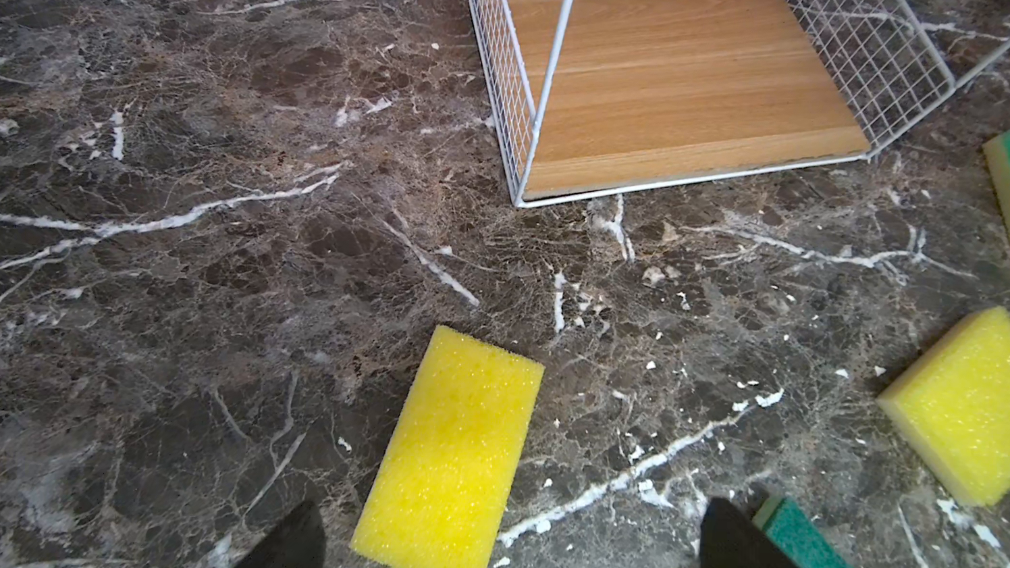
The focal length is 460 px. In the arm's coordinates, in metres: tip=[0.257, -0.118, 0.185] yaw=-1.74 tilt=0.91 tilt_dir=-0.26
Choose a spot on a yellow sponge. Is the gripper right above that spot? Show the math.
Yellow sponge: at (434, 509)
Spot straight below the gripper: (468, 507)
Offset right in the picture ≈ -0.017 m
Offset up in the picture ≈ -0.001 m
Picture right, in the arm's axes = (cos(yaw), sin(yaw)) = (cos(-1.74), sin(-1.74)) = (-0.168, -0.986)
Picture up, in the arm's axes = (-sin(yaw), cos(yaw)) = (0.986, -0.168)
Move = offset right × picture right + offset up × picture up = -0.017 × (-0.168, -0.986) + (-0.001) × (0.986, -0.168) = (0.002, 0.017) m
Target = tip + move = (0.257, -0.118) + (0.002, 0.017) = (0.259, -0.101) m
Length of the move = √(0.002² + 0.017²) = 0.017 m
Lined up (within 0.02 m)? 0.017 < 0.02, so yes
